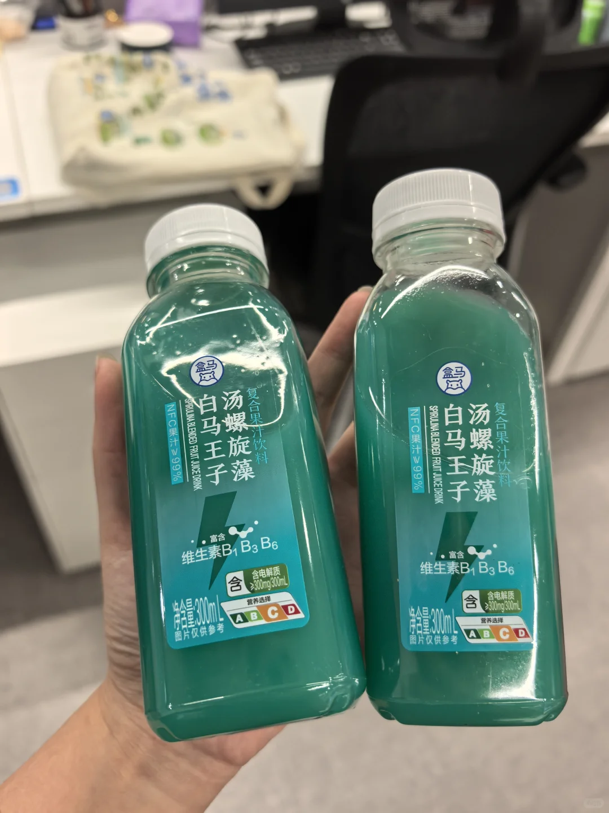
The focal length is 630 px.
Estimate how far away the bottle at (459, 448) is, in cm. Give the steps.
Opposite edges: (441, 168), (469, 725)
Real span ≈ 17.2 cm
Span in the image = √((469 - 441)² + (725 - 168)²) = 558 px
Depth = focal length × real span / span in the image = 630 × 17.2 / 558 = 19.4 cm
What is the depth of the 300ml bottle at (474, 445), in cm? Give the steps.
Opposite edges: (442, 168), (467, 725)
Real span ≈ 17.2 cm
Span in the image = √((467 - 442)² + (725 - 168)²) = 558 px
Depth = focal length × real span / span in the image = 630 × 17.2 / 558 = 19.4 cm
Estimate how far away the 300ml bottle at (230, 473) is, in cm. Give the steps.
Opposite edges: (173, 210), (257, 729)
Real span ≈ 16.1 cm
Span in the image = √((257 - 173)² + (729 - 210)²) = 526 px
Depth = focal length × real span / span in the image = 630 × 16.1 / 526 = 19.3 cm
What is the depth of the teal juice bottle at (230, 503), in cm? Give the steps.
Opposite edges: (183, 206), (264, 726)
Real span ≈ 16.1 cm
Span in the image = √((264 - 183)² + (726 - 206)²) = 526 px
Depth = focal length × real span / span in the image = 630 × 16.1 / 526 = 19.3 cm
